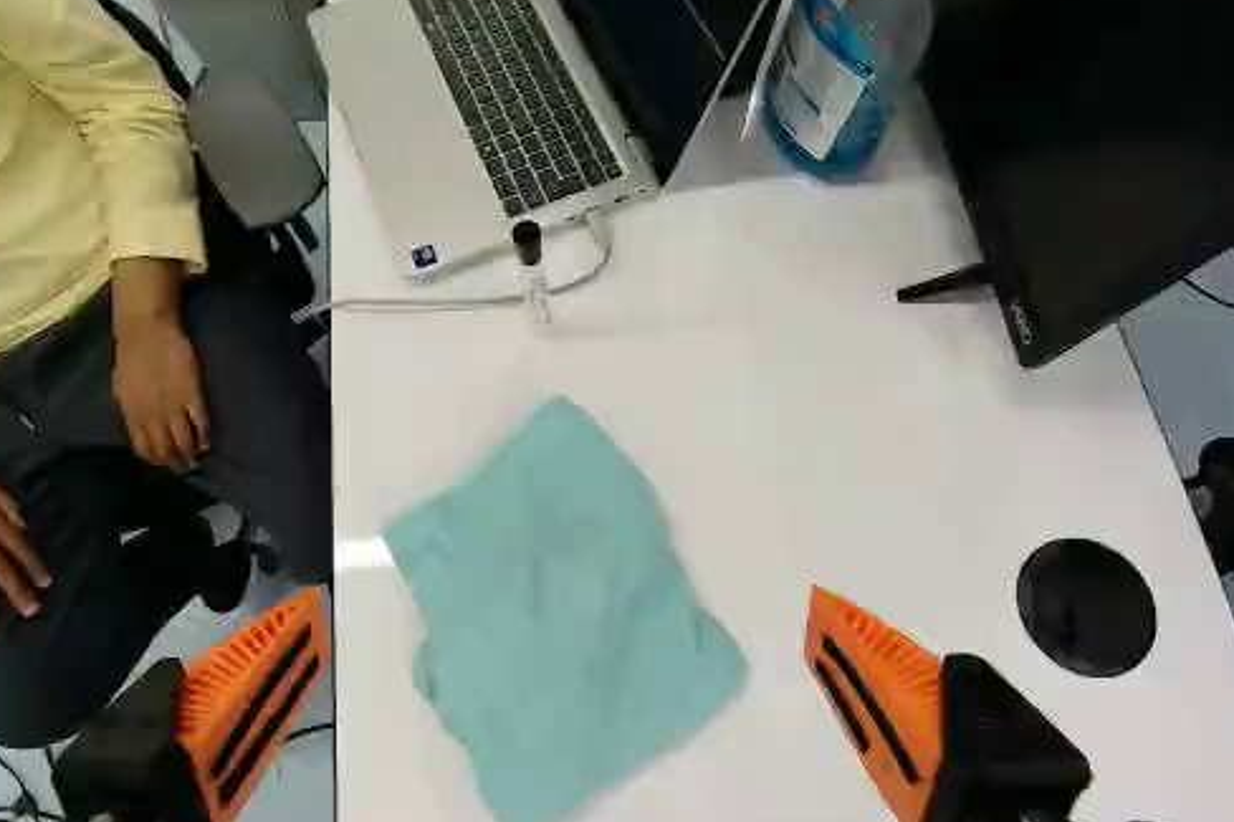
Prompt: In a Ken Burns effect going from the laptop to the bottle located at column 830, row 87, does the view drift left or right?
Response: Right

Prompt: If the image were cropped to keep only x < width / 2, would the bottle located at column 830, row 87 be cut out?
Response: Yes

